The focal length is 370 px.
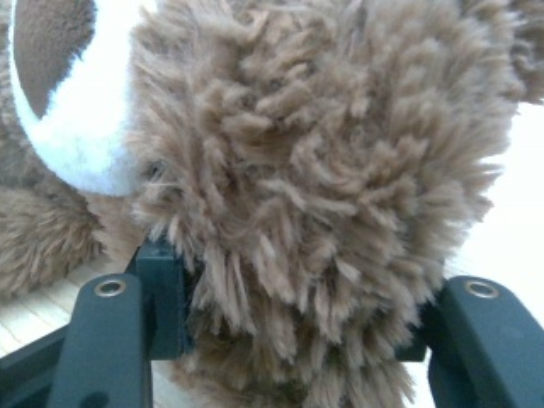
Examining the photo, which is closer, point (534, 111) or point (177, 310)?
point (177, 310)

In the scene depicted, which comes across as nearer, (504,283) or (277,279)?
(277,279)

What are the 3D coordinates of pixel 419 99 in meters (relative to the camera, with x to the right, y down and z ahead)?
(0.025, -0.018, 0.067)

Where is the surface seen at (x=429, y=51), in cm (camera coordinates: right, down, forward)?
(2.7, -2.6, 6.6)

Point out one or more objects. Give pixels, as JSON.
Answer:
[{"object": "muzzle", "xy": [77, 143]}]

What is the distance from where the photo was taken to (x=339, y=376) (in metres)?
0.081

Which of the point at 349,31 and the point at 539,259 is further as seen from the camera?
the point at 539,259

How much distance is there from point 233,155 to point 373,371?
0.055 metres

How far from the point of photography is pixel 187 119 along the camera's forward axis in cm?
7.1

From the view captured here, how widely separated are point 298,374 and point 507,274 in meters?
0.096

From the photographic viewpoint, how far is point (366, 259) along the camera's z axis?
71mm

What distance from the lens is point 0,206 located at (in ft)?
0.461

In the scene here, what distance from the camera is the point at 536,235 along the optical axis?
14.8 centimetres

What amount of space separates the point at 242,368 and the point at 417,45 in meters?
0.074

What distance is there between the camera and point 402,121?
67 mm

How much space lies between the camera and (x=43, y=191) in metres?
0.150

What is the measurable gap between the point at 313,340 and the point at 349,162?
0.037 m

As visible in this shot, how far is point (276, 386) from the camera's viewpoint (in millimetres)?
83
